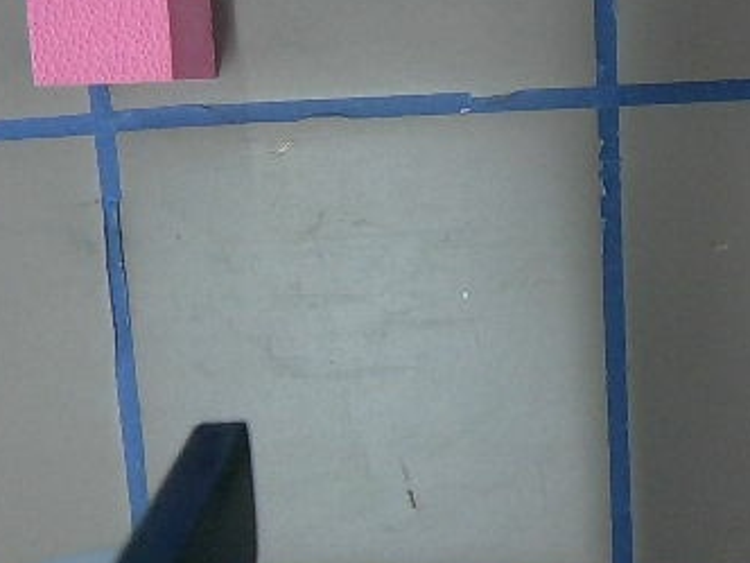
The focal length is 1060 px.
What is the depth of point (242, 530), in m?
0.138
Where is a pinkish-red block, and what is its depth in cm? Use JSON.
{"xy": [120, 10], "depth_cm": 44.0}
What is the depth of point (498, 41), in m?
0.488
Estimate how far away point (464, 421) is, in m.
0.516
